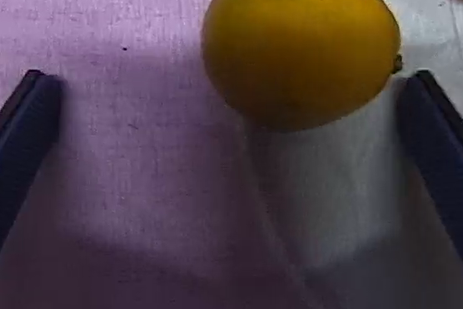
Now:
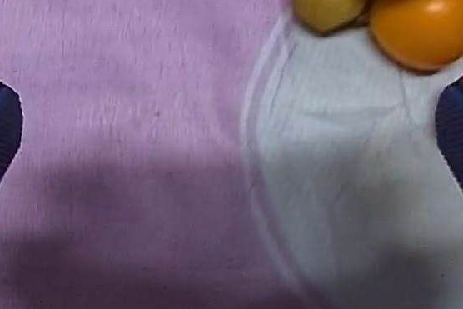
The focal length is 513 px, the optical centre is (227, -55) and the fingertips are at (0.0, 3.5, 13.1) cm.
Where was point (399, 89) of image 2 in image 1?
[449, 21]
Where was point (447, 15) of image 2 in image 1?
out of view
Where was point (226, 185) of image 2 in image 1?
[210, 147]
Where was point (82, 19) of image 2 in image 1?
out of view
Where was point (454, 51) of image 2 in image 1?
out of view
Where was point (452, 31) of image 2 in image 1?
out of view
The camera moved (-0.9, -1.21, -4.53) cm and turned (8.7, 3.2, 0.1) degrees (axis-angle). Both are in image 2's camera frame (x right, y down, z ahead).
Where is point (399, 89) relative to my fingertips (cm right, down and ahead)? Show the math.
In image 1: (449, 21)
Lens distortion: large, but it mostly cancels out here
Without the rotation = (449, 21) rotated by (-8.7, -3.2, -0.1) degrees = (423, 100)
Shift in x = 423 − 399 = 24 px
Pixels from centre = 423 − 227 = 196 px
Depth = (focal length × move right − pixels from centre × move ahead) / shift = (513 × (-0.9) − 196 × (-4.53)) / 24 = (-461.7 − (-887.88)) / 24 = 426.18 / 24 = 17.8 cm
Right of the camera ≈ 6.4 cm
Down from the camera ≈ 5.4 cm
Offset = (right, down, depth) − fingertips = (6.4, 5.4, 17.8) − (0.0, 3.5, 13.1) = (6.4, 1.9, 4.7) cm
Between the fingers? no
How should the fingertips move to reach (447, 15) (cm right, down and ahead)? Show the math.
In image 1: out of view, so can't triangulate
Estimated depth ≈ 15.9 cm
Right of the camera ≈ 7.4 cm
Down from the camera ≈ 2.3 cm
Offset = (right, down, depth) − fingertips = (7.4, 2.3, 15.9) − (0.0, 3.5, 13.1) = (7.4, -1.2, 2.8) cm
Between the fingers? no
